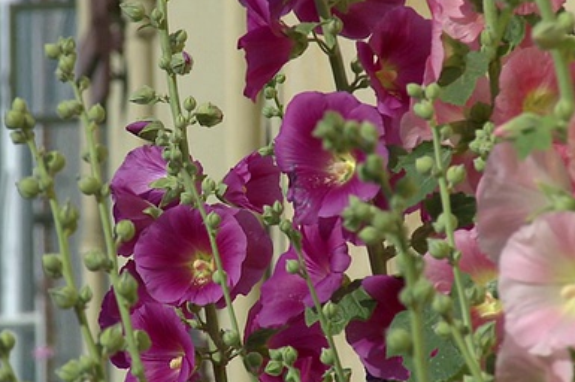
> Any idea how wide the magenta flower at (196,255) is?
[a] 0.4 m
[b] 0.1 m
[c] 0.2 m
b
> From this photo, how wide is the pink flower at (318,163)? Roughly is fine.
0.1 m.
